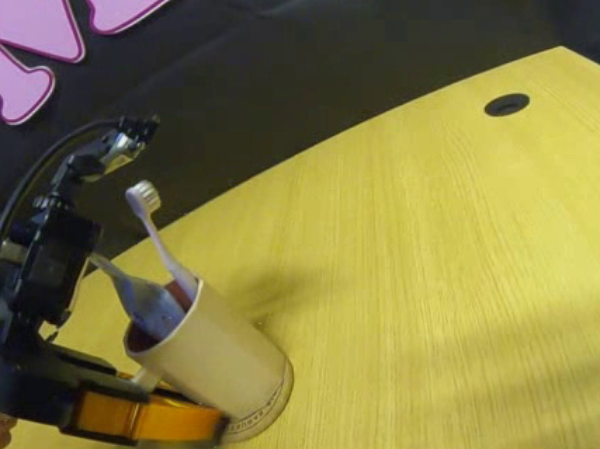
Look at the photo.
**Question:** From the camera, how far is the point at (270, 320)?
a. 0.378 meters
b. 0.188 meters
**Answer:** a.

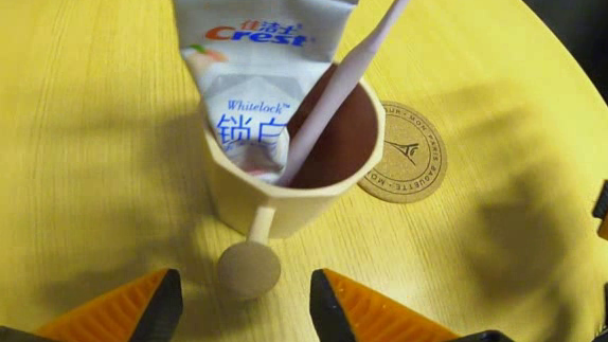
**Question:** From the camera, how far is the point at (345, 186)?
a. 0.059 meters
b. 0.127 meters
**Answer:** b.

